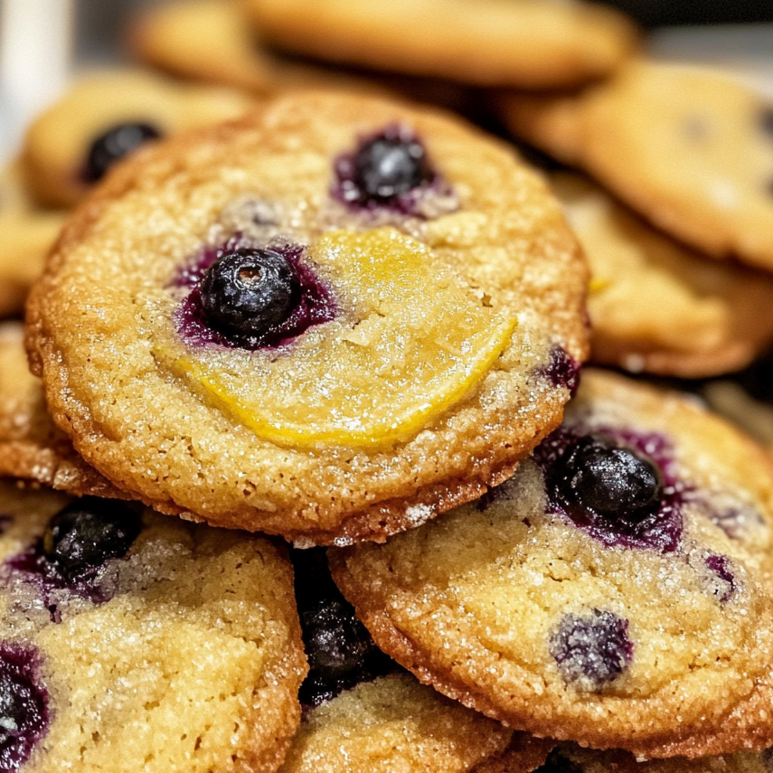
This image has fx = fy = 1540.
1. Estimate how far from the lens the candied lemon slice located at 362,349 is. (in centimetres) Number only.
20.3
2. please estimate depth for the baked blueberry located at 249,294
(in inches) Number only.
8.0
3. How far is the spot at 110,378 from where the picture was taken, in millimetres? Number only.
204
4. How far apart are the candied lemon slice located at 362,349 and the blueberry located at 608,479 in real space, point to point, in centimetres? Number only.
4.0
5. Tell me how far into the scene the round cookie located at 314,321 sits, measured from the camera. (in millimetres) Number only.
208
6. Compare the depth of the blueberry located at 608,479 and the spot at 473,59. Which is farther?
spot at 473,59
